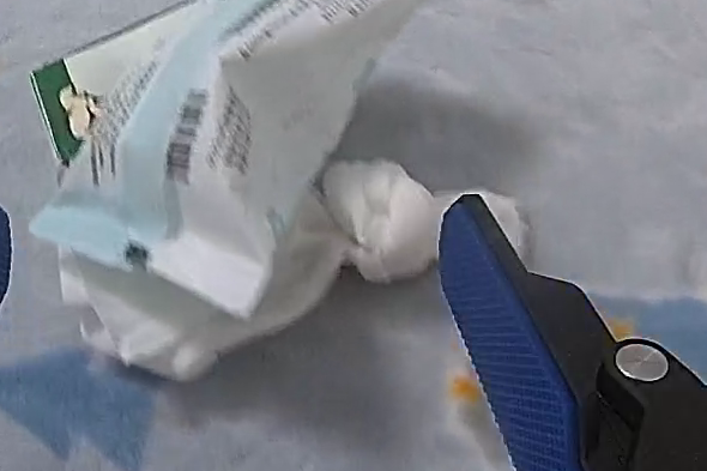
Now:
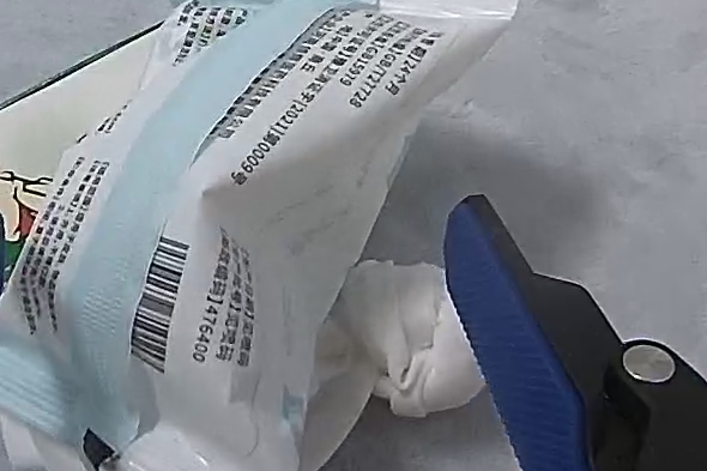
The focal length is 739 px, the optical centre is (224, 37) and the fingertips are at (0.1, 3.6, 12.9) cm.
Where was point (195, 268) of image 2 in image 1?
[211, 113]
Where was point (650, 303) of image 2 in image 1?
[582, 222]
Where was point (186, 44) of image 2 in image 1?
out of view
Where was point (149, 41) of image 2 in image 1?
[190, 4]
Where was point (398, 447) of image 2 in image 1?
[367, 315]
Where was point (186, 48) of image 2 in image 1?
out of view
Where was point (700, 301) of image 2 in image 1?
[628, 223]
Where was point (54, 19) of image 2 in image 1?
[121, 7]
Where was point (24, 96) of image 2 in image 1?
[99, 41]
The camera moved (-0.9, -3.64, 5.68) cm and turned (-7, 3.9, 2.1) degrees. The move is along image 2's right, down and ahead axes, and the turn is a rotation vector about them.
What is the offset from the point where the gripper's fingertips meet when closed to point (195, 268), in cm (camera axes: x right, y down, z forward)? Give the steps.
Same point in image 1: (211, 113)
Lens distortion: small
Without the rotation = (211, 113) rotated by (7, -3.9, -2.1) degrees = (162, 24)
Parallax in y = 24 − 268 = -244 px
Pixels from centre = 24 − 37 = -13 px
Depth = (focal length × move down − pixels from centre × move ahead) ÷ parallax = (739 × (-3.64) − (-13) × 5.68) ÷ (-244) = (-2689.96 − (-73.84)) ÷ (-244) = -2616.12 ÷ (-244) = 10.7 cm
Right of the camera ≈ -0.4 cm
Down from the camera ≈ 3.5 cm
Offset = (right, down, depth) − fingertips = (-0.4, 3.5, 10.7) − (0.1, 3.6, 12.9) = (-0.5, -0.1, -2.2) cm
Is that point where the fingertips would close? yes
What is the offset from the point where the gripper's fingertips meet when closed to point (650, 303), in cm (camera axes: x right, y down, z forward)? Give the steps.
Same point in image 1: (582, 222)
Lens distortion: too large to triangulate
Estimated depth ≈ 14.1 cm
Right of the camera ≈ 9.8 cm
Down from the camera ≈ 6.1 cm
Offset = (right, down, depth) − fingertips = (9.8, 6.1, 14.1) − (0.1, 3.6, 12.9) = (9.7, 2.5, 1.2) cm
Is that point where the fingertips would close? no
